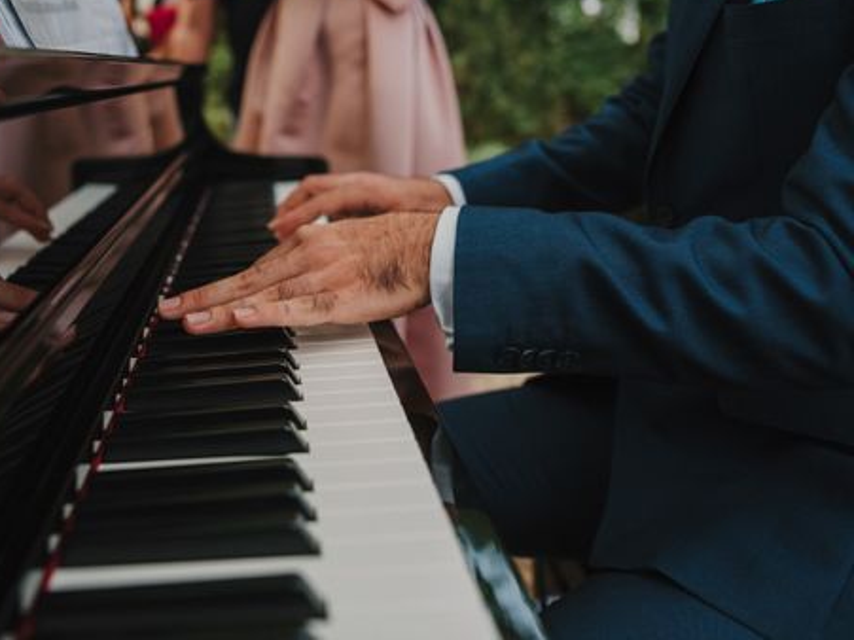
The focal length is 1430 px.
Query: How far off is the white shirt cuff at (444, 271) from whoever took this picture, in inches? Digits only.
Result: 32.8
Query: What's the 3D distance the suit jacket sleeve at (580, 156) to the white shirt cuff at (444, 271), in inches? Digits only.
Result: 15.9
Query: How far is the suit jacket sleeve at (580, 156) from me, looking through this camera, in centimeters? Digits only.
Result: 119.4
